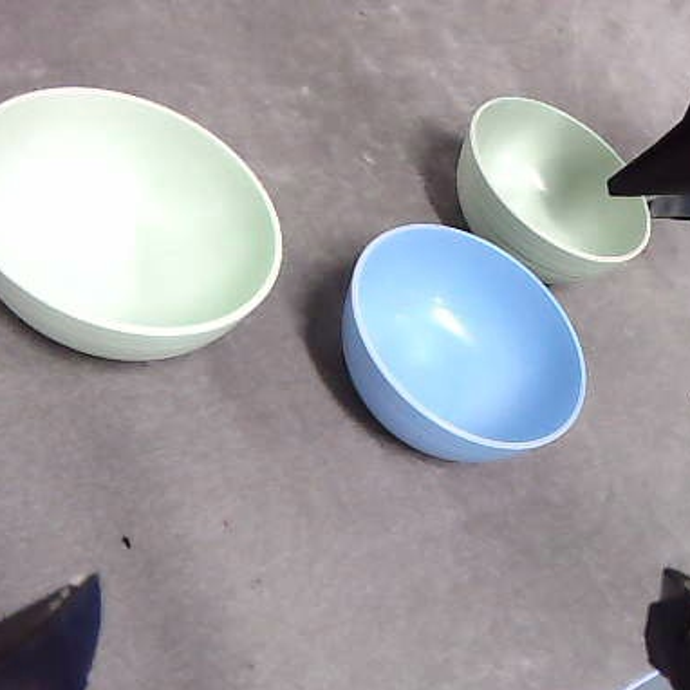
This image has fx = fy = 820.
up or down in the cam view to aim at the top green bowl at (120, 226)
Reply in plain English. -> It's up.
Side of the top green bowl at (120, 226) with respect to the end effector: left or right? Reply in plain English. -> From what I can see, left.
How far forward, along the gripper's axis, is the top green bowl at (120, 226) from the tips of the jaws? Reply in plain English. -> Around 11.9 inches to go.
